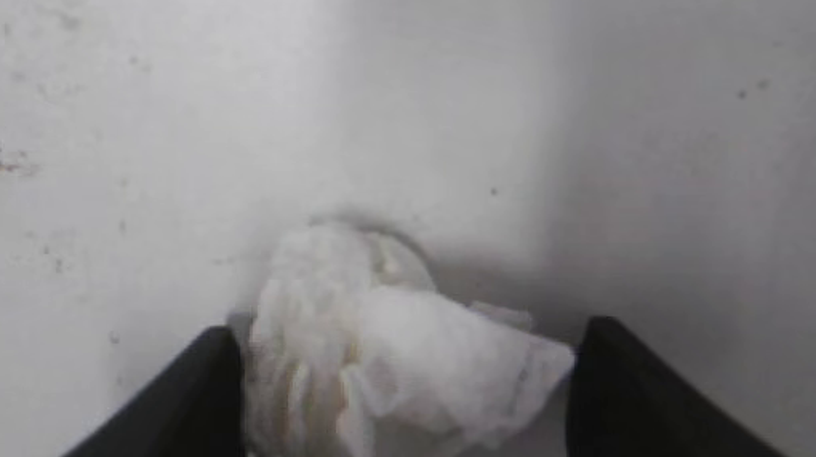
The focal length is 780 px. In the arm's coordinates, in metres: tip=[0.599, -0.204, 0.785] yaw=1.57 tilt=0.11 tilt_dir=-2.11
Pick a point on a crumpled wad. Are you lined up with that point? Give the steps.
Crumpled wad: pixel (375, 382)
Spot straight below the gripper: (410, 389)
Error right in the picture ≈ -0.004 m
Error up in the picture ≈ 0.009 m
Picture right, in the arm's axes = (cos(yaw), sin(yaw)) = (cos(1.57), sin(1.57)) = (0.001, 1.000)
Picture up, in the arm's axes = (-sin(yaw), cos(yaw)) = (-1.000, 0.001)
Move = error right × picture right + error up × picture up = -0.004 × (0.001, 1.000) + 0.009 × (-1.000, 0.001) = (-0.009, -0.004) m
Target = tip + move = (0.599, -0.204) + (-0.009, -0.004) = (0.590, -0.208) m
Length of the move = √((-0.009)² + (-0.004)²) = 0.010 m
Lined up (within 0.02 m)? 0.010 < 0.02, so yes
